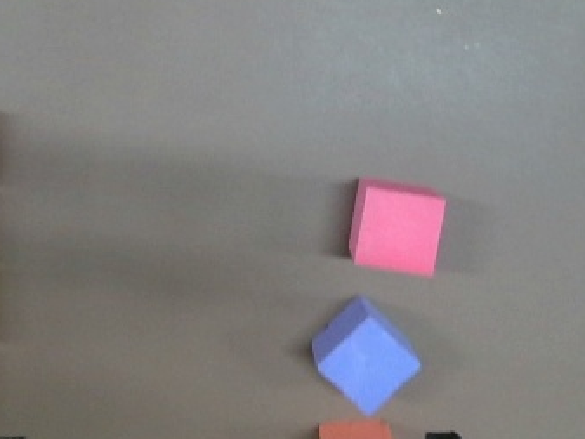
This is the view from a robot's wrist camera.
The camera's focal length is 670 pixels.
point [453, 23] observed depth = 21 inches.
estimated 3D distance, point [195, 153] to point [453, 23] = 9 inches.
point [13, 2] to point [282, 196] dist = 10 inches.
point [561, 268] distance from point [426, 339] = 5 inches.
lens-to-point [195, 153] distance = 22 inches.
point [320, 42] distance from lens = 21 inches.
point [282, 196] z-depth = 22 inches.
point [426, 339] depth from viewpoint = 23 inches.
